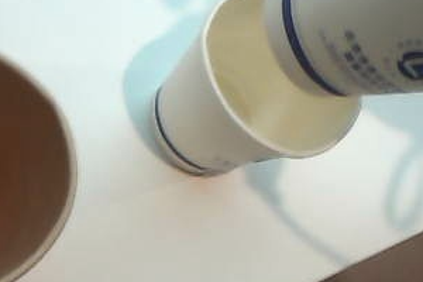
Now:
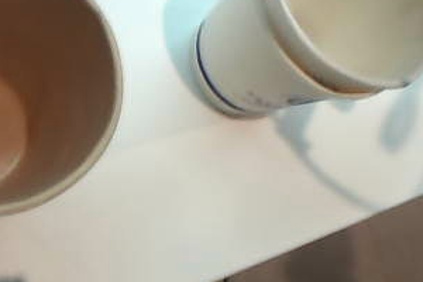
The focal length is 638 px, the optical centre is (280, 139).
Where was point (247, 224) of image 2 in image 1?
out of view
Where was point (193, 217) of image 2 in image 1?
out of view
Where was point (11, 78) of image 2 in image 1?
out of view
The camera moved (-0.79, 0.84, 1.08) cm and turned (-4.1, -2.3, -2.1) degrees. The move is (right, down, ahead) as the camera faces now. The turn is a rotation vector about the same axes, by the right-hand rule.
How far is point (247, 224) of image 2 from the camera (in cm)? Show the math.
In image 1: out of view, so can't triangulate
Estimated depth ≈ 29.8 cm
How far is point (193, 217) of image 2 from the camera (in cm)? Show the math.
In image 1: out of view, so can't triangulate
Estimated depth ≈ 28.5 cm
